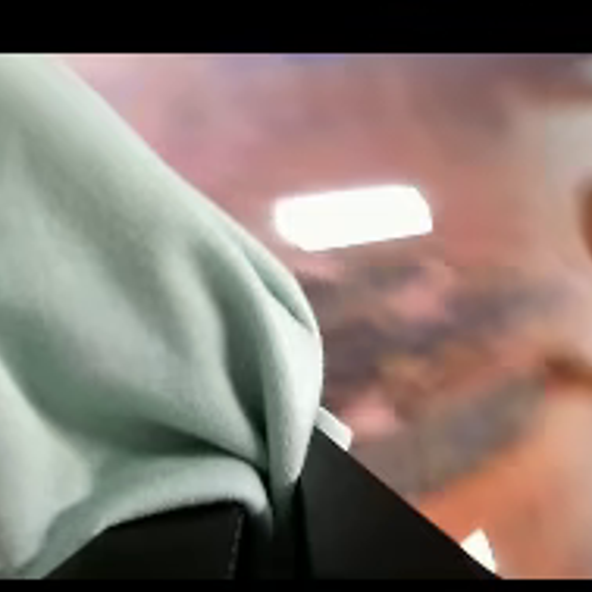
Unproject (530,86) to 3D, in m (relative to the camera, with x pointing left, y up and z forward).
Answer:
(-0.192, 0.171, 0.629)

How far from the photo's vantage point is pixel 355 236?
44.0 centimetres

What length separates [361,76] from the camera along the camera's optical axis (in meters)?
0.46

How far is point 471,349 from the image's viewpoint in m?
0.53

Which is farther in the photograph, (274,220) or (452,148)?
(452,148)

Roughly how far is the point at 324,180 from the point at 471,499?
0.804 ft

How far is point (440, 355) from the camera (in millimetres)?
503

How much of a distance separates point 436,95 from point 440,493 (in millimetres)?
266

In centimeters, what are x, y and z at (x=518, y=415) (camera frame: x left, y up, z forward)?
(-16.9, -9.1, 57.5)

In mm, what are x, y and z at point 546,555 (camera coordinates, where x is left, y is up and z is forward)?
(-193, -200, 576)

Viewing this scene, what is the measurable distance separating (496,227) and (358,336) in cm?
18.7

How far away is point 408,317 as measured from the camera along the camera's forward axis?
47.8cm

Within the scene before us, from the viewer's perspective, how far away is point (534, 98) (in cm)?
62.8

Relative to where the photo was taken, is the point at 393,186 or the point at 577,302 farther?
the point at 577,302

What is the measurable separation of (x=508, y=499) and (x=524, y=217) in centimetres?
21.9

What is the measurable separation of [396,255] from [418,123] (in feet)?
0.30

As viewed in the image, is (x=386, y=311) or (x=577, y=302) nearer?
(x=386, y=311)

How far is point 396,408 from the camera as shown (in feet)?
1.51

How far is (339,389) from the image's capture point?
1.379 feet

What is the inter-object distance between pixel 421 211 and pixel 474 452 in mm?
172

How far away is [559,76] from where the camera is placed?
67.2 cm
